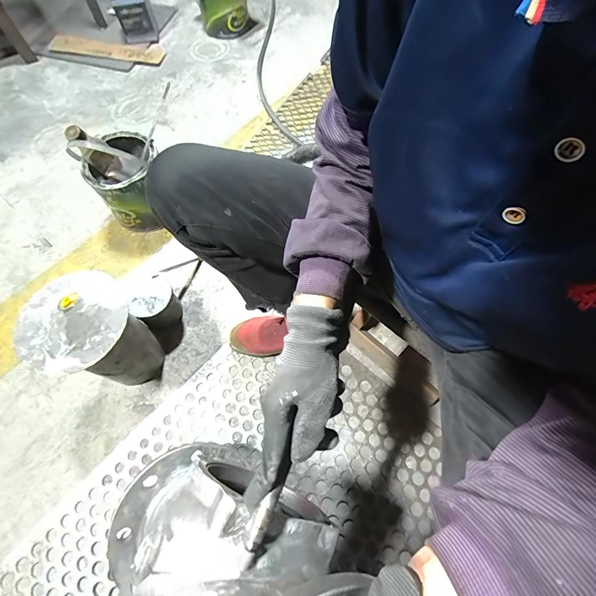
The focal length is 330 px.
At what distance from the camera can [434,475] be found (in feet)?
1.872

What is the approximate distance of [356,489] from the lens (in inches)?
22.04

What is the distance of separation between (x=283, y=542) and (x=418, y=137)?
34.8 centimetres

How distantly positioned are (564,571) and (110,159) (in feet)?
2.843

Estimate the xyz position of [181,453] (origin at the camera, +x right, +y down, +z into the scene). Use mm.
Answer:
(-174, 233, 488)

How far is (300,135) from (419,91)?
31.37 inches

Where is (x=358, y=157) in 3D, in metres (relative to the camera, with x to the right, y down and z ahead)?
(0.056, -0.130, 0.302)

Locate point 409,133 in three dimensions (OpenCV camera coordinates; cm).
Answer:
(6.7, -9.9, 19.7)

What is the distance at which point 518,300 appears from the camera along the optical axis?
0.638 feet

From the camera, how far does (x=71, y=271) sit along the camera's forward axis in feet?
2.379

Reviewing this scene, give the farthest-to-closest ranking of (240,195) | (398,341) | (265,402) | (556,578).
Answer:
(398,341) → (240,195) → (265,402) → (556,578)

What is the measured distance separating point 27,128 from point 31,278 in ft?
1.547

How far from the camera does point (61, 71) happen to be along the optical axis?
93.6 cm

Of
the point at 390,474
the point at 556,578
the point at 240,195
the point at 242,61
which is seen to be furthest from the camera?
the point at 242,61

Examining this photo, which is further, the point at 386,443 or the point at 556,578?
the point at 386,443

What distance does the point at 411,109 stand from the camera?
18.8cm

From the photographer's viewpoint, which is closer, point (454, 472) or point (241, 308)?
point (454, 472)

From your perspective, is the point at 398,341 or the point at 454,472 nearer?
the point at 454,472

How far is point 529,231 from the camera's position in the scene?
0.591ft

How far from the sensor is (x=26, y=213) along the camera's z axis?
2.613 ft

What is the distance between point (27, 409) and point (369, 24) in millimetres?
796

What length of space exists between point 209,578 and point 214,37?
131.6 cm

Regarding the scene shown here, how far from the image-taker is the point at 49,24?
3.045ft
